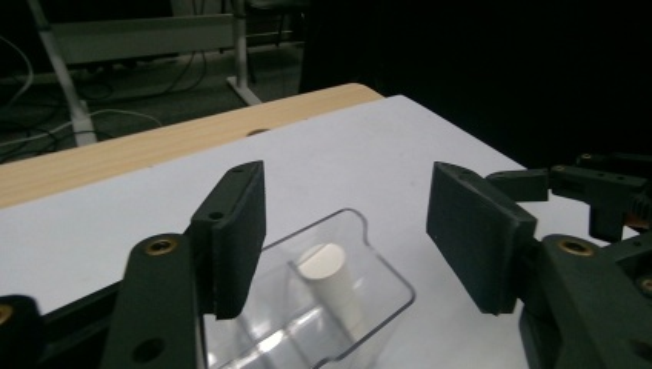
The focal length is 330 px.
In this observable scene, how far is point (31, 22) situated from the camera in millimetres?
1274

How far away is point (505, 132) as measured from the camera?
87.9cm

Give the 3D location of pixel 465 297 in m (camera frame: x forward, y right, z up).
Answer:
(0.282, 0.118, -0.096)

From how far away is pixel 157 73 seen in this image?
1.833 metres

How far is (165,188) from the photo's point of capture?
32.8 cm

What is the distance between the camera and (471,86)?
949 millimetres

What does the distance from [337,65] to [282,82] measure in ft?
2.100

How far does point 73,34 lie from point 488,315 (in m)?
1.608

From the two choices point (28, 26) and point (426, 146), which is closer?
point (426, 146)

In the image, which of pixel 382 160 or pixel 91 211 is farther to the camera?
pixel 382 160

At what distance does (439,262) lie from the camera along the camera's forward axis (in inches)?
12.04

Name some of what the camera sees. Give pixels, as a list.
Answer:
- white cylinder [331, 283]

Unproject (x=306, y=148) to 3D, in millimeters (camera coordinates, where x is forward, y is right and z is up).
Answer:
(407, -24, 44)

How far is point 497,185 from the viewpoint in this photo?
0.790 feet

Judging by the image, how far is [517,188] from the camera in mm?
236

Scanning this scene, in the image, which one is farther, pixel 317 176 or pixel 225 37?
pixel 225 37

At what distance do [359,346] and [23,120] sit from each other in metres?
1.804

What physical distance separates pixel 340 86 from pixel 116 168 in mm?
374
